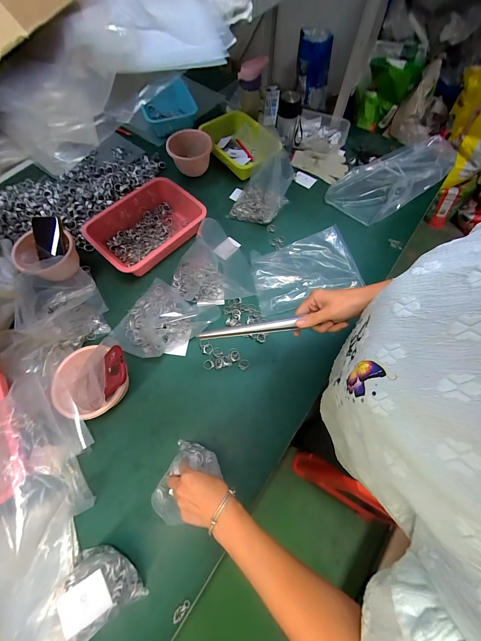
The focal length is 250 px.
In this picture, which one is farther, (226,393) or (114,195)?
(114,195)

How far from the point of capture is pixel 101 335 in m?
0.662

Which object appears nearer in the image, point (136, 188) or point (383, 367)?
point (383, 367)

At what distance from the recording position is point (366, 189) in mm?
829

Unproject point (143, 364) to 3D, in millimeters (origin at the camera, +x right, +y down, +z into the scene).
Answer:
(-230, 105, 601)

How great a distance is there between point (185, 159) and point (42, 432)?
85.2cm

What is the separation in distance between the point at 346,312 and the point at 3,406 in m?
0.654

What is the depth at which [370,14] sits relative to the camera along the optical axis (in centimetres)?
69.4

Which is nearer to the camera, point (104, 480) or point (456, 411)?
point (456, 411)

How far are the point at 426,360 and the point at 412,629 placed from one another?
0.581 ft

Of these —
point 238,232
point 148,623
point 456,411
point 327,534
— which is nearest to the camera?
point 456,411

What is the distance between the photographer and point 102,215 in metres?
0.754

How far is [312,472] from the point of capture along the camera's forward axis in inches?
39.95

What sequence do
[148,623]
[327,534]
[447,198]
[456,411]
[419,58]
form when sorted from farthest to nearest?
[447,198] > [419,58] > [327,534] > [148,623] > [456,411]

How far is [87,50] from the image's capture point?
0.266 metres

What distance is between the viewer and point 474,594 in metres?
0.163

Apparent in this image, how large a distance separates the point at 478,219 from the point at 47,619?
2.550 meters

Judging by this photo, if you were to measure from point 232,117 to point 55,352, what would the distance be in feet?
3.281

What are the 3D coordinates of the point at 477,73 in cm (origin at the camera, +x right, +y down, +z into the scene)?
(112.5, -117.6, 120.1)

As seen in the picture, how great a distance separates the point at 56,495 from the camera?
0.483 meters

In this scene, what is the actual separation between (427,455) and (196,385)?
496mm

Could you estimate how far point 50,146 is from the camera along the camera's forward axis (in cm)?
27.7

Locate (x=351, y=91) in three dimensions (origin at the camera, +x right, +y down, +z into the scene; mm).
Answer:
(391, -806, 888)
